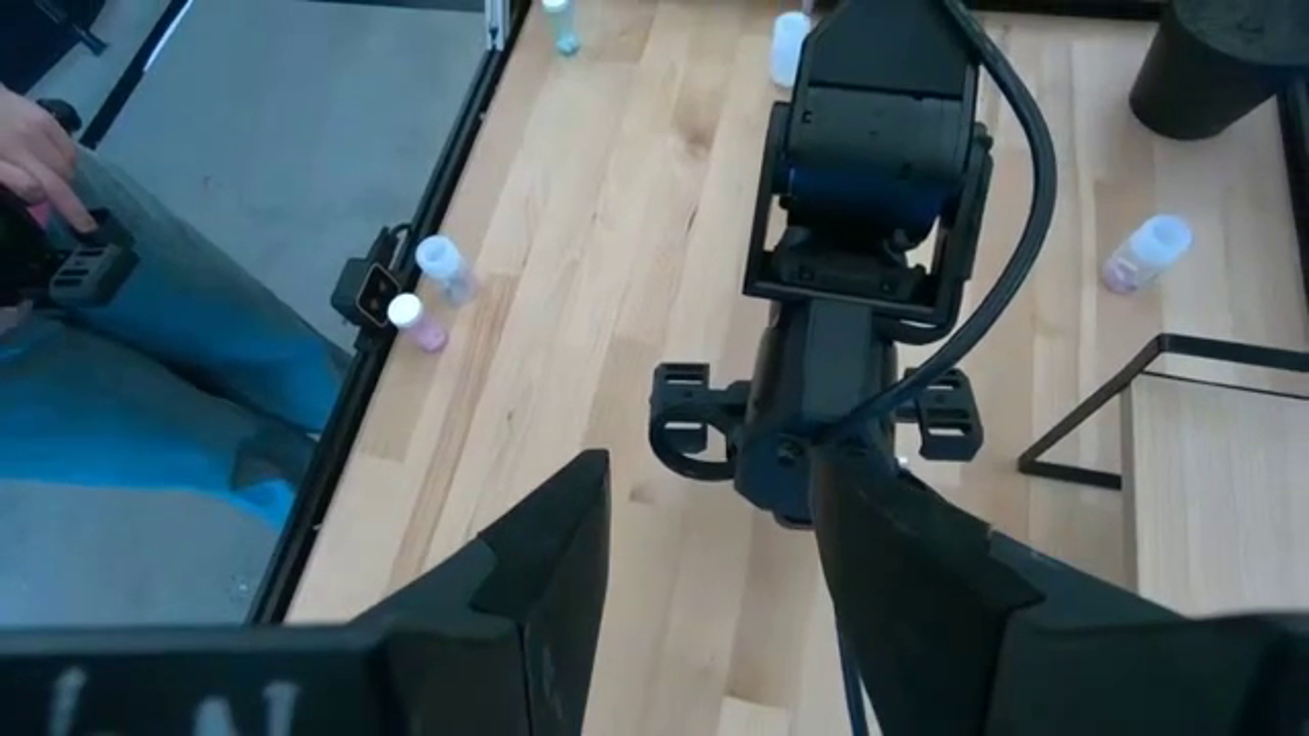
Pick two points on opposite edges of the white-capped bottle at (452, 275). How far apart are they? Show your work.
True size ≈ 6.6 cm
Opposite edges: (424, 239), (470, 299)
Size in pixels = √((470 - 424)² + (299 - 239)²) = 76 px
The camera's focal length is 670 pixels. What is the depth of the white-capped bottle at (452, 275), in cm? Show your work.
Distance from the camera = focal length · true size / size in pixels = 670 · 6.6 / 76 = 58.2 cm
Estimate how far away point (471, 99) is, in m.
0.675
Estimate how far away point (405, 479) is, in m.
0.529
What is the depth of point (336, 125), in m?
1.776
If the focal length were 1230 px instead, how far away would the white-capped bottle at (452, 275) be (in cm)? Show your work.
Distance from the camera = focal length · true size / size in pixels = 1230 · 6.6 / 76 = 106.8 cm
